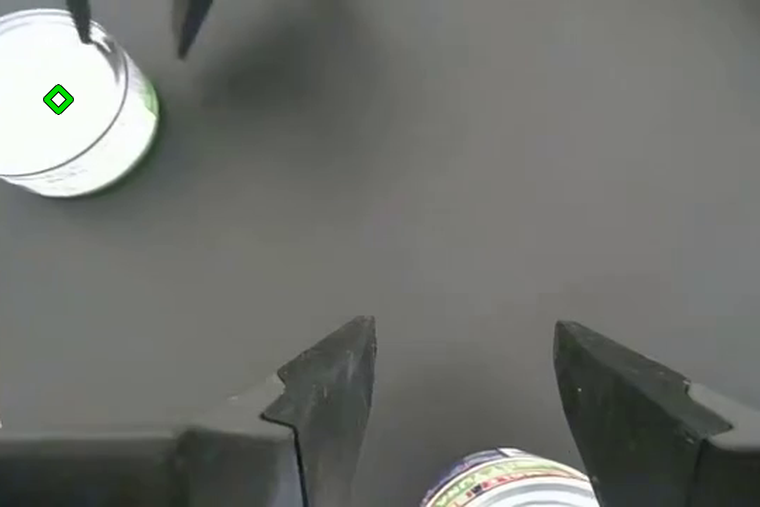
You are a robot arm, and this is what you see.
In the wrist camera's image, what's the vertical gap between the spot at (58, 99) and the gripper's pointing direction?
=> 2.0in up.
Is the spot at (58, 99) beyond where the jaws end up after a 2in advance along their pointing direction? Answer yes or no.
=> Yes.
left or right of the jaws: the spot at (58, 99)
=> Left.
